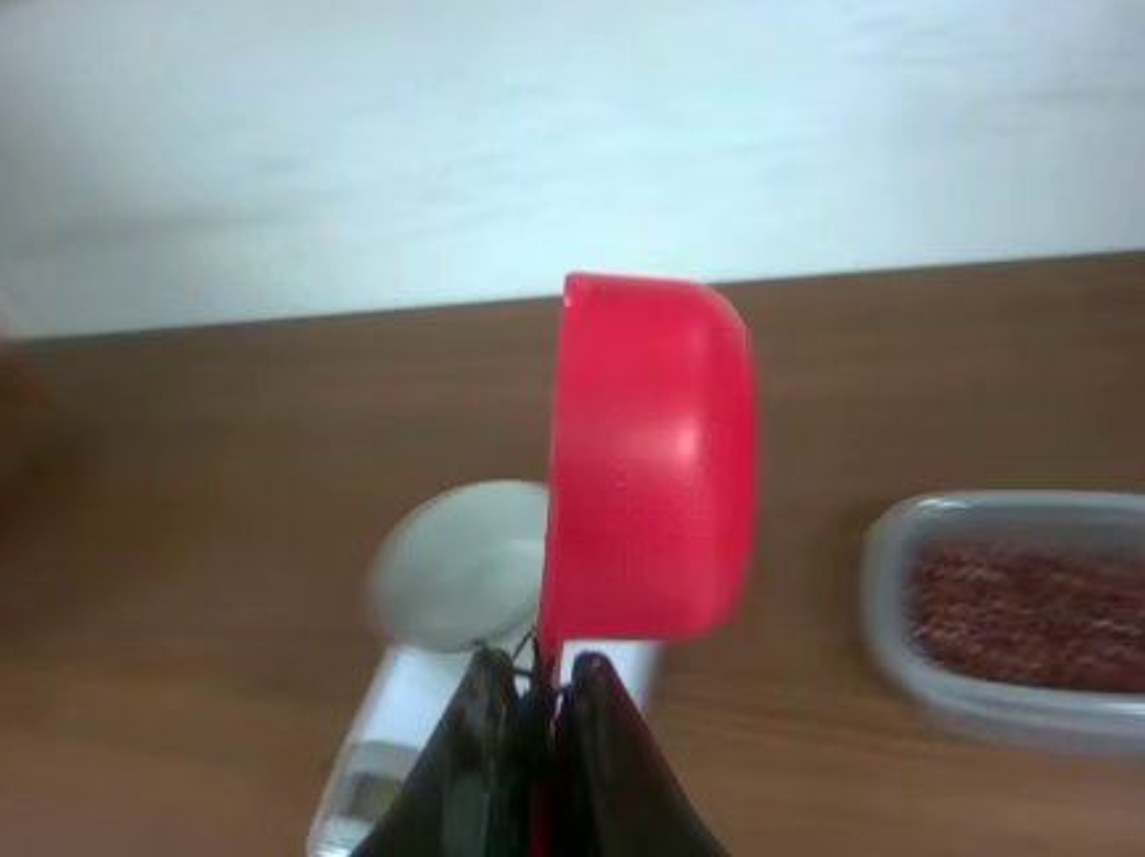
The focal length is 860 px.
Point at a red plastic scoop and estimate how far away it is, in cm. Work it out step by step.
Location: (654, 411)
Opposite edges: (641, 639), (665, 280)
Size in the image = sqrt((665 - 641)^2 + (639 - 280)^2) = 360 px
Physical size: about 4.1 cm
Depth = focal length * physical size / size in the image = 860 * 4.1 / 360 = 9.8 cm
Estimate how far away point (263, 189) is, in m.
0.823
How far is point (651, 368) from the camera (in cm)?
9.4
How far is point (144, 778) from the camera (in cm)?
53.2
